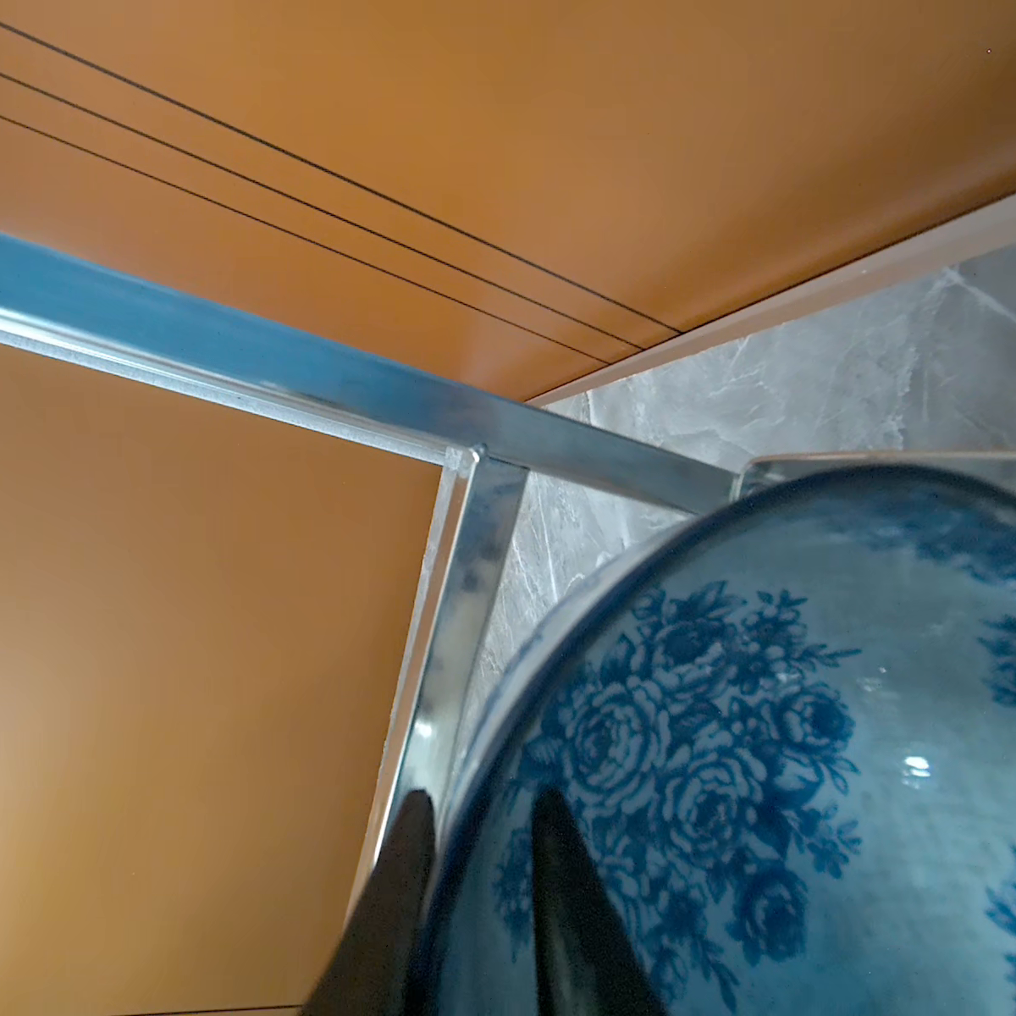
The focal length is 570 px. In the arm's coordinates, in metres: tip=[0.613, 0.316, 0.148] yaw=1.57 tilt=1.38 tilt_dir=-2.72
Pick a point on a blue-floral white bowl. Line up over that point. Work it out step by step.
Blue-floral white bowl: pixel (862, 844)
Spot straight below the gripper: (672, 839)
Offset right in the image ≈ 0.011 m
Offset up in the image ≈ 0.001 m
Image right, in the arm's axes = (cos(yaw), sin(yaw)) = (cos(1.57), sin(1.57)) = (0.001, 1.000)
Image up, in the arm's axes = (-sin(yaw), cos(yaw)) = (-1.000, 0.001)
Move = offset right × image right + offset up × image up = 0.011 × (0.001, 1.000) + 0.001 × (-1.000, 0.001) = (-0.001, 0.011) m
Goal = tip + move = (0.613, 0.316) + (-0.001, 0.011) = (0.612, 0.327) m
Length of the move = √((-0.001)² + 0.011²) = 0.011 m
Lined up to begin with (within 0.02 m)? 0.011 < 0.02, so yes
